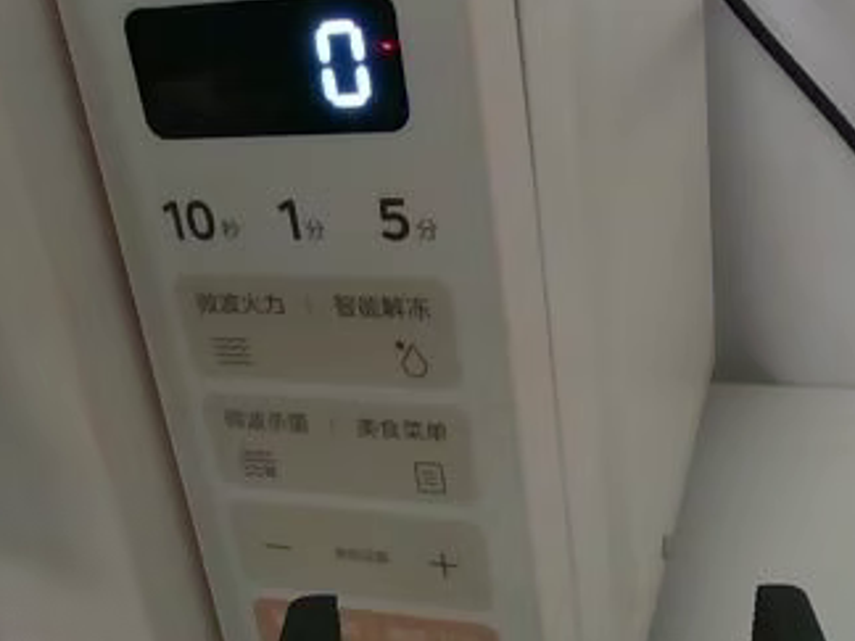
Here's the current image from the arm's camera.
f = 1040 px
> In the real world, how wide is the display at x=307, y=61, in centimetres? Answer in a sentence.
To grasp the display at x=307, y=61, the gripper must open about 2.3 cm.
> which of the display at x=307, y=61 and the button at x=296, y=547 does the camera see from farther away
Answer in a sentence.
Of the pair the display at x=307, y=61 and the button at x=296, y=547, the one farther out is the button.
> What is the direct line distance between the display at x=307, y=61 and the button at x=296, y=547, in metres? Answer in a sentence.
distance from the display at x=307, y=61 to the button at x=296, y=547 is roughly 0.107 m
